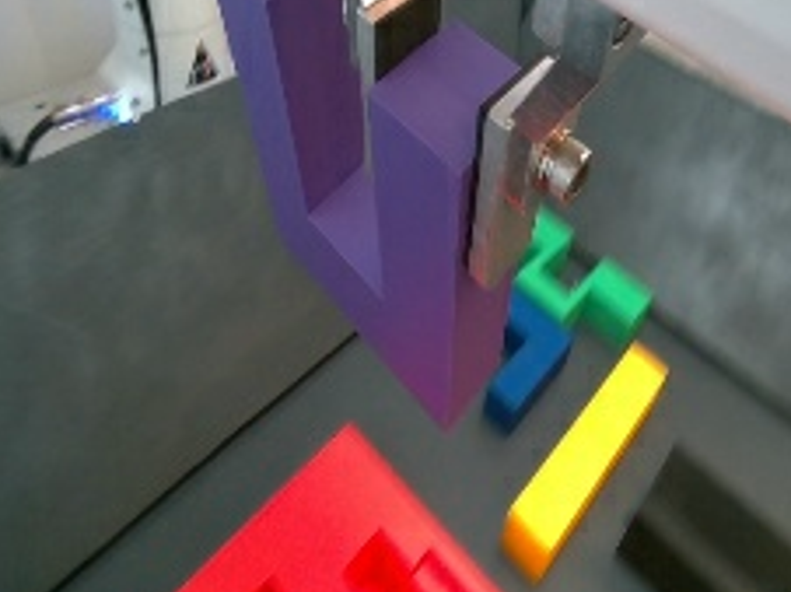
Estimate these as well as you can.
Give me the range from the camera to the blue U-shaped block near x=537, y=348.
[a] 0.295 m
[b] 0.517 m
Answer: [b]
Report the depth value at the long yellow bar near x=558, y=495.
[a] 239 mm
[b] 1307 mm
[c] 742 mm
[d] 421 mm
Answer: [d]
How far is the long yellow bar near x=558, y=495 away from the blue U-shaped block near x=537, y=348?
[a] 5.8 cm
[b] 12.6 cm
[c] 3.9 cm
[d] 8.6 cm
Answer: [b]
